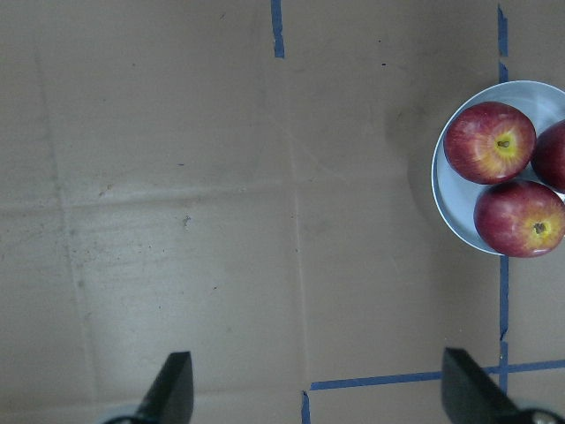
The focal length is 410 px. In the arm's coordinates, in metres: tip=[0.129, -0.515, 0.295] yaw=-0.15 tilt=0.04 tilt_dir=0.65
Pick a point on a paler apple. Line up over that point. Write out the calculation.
Paler apple: at (489, 141)
Where the gripper would land: (290, 245)
Offset right in the picture ~ 0.180 m
Offset up in the picture ~ 0.103 m
Picture right, in the arm's axes = (cos(yaw), sin(yaw)) = (cos(-0.15), sin(-0.15)) = (0.989, -0.149)
Picture up, in the arm's axes = (-sin(yaw), cos(yaw)) = (0.149, 0.989)
Move = offset right * picture right + offset up * picture up = 0.180 * (0.989, -0.149) + 0.103 * (0.149, 0.989) = (0.193, 0.075) m
Target = tip + move = (0.129, -0.515) + (0.193, 0.075) = (0.322, -0.440) m
Length of the move = sqrt(0.193**2 + 0.075**2) = 0.207 m
Lined up already (within 0.02 m)? 0.207 >= 0.02, so no
